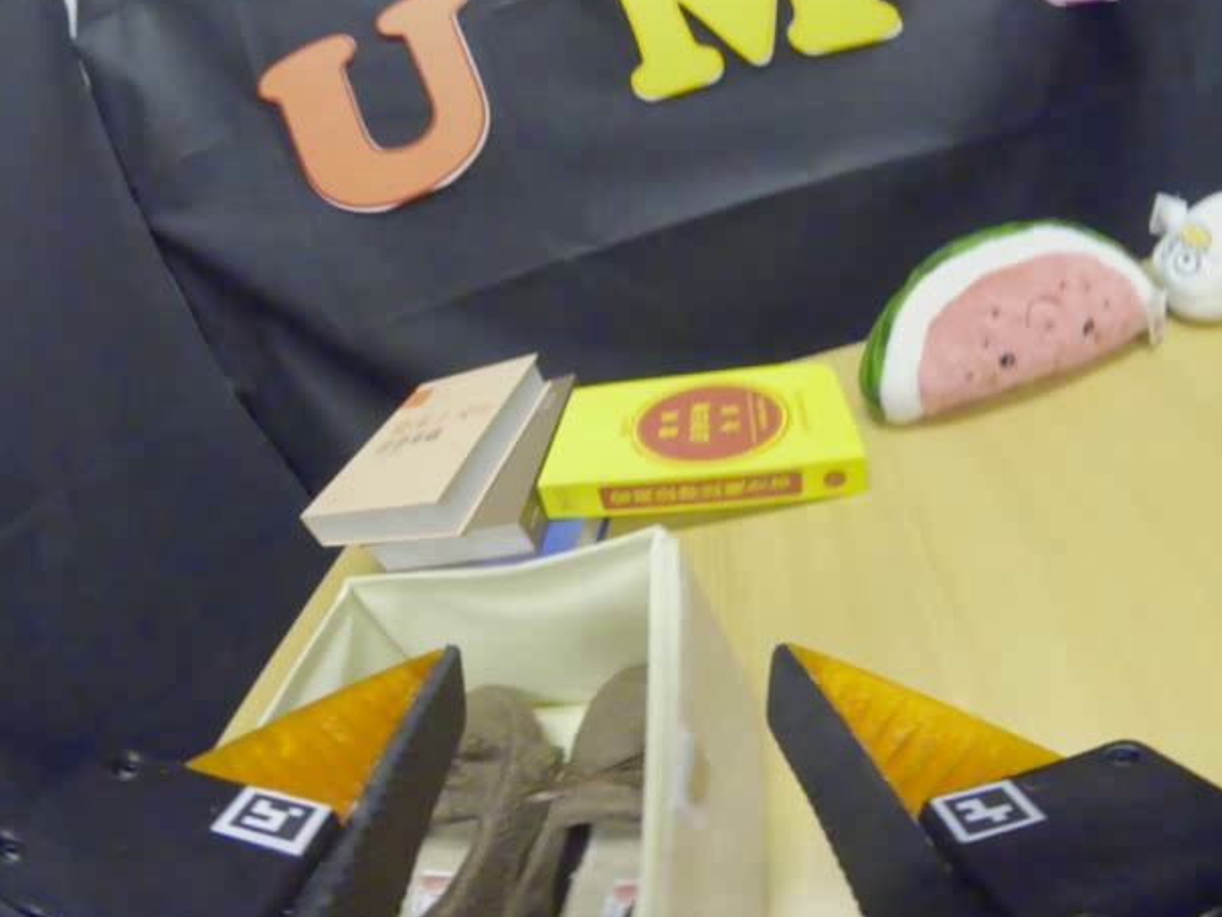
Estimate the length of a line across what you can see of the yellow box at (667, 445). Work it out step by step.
Actual span ≈ 27.1 cm
Edges: (547, 459), (857, 425)
Apparent span = √((857 - 547)² + (459 - 425)²) = 312 px
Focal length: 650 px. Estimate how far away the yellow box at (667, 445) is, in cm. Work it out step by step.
Depth = focal length · actual span / apparent span = 650 · 27.1 / 312 = 56.5 cm
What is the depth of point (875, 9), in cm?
65.6
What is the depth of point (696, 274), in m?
0.832
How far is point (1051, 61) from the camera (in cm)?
64.3
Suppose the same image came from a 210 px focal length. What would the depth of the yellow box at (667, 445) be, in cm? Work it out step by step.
Depth = focal length · actual span / apparent span = 210 · 27.1 / 312 = 18.2 cm
